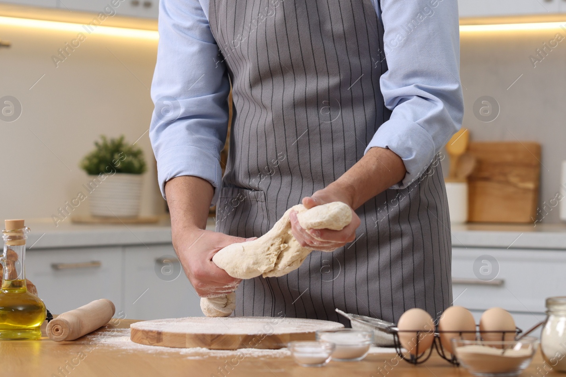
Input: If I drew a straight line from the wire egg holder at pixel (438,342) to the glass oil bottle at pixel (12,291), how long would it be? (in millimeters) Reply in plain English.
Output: The distance separating the wire egg holder at pixel (438,342) and the glass oil bottle at pixel (12,291) is roughly 729 mm.
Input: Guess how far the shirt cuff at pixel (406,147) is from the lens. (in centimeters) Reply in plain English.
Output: Relative to the camera, the shirt cuff at pixel (406,147) sits at a depth of 173.4 cm.
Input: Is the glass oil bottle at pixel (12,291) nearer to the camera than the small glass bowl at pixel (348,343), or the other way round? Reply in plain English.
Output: In the comparison between the small glass bowl at pixel (348,343) and the glass oil bottle at pixel (12,291), the closer to the camera is the small glass bowl.
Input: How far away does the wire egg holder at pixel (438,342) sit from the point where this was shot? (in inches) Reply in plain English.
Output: From the lens, the wire egg holder at pixel (438,342) is about 58.2 in away.
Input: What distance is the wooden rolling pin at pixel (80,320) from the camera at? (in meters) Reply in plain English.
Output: In this image, the depth of the wooden rolling pin at pixel (80,320) is roughly 1.675 m.
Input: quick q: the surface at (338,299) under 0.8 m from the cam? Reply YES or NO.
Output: NO.
